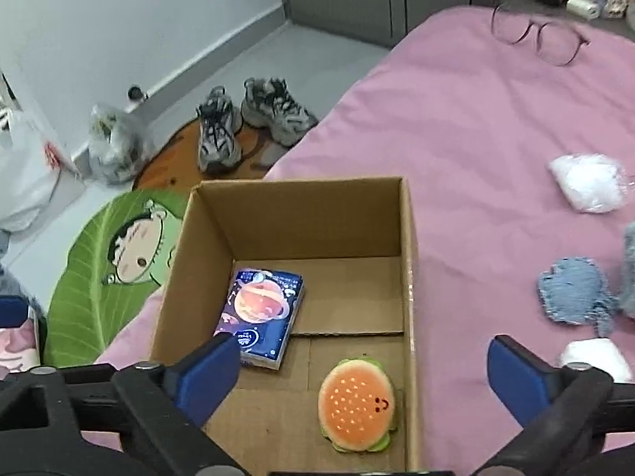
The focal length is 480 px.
In image terms, the vertical direction the blue tissue pack must move to reach the plush hamburger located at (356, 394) is down.
With respect to the plush hamburger, the blue tissue pack is positioned to the left in the frame.
Given the location of the cardboard box located at (346, 234), the move that brings the blue tissue pack located at (260, 310) there in camera terms is 6.3 cm to the right, 5.6 cm up and 3.2 cm forward.
